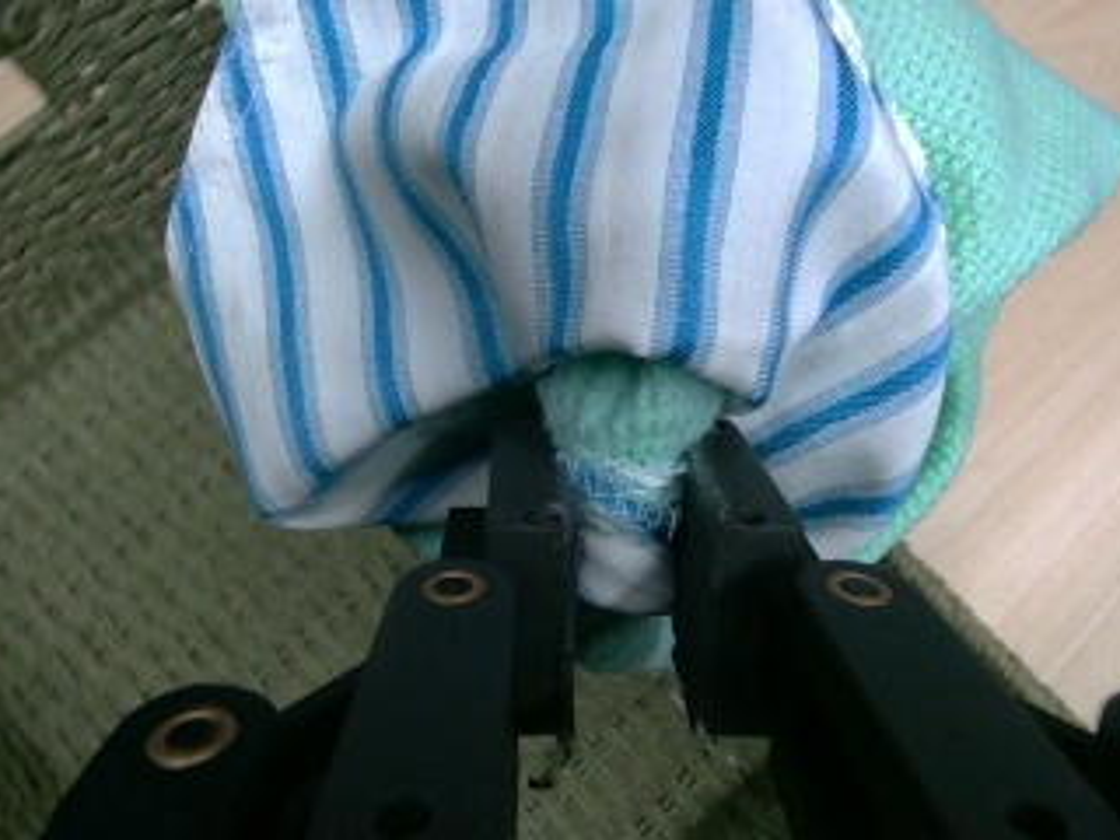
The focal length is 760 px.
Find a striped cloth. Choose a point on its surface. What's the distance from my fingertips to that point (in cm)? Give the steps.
Where the fingertips would meet: pixel (607, 471), depth ≈ 11.4 cm
Striped cloth: pixel (509, 183), depth ≈ 7.9 cm
Ahead = object depth - fingertip depth = 7.9 - 11.4 = -3.5 cm
Right of the fingertips ≈ -1.3 cm
Down from the fingertips ≈ -3.2 cm
Total distance = √(ahead² + right² + down²) = √((-3.5)² + (-1.3)² + (-3.2)²) = 4.9 cm
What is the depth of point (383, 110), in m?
0.09
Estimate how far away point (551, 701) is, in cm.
7.8
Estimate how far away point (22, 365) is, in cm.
31.5
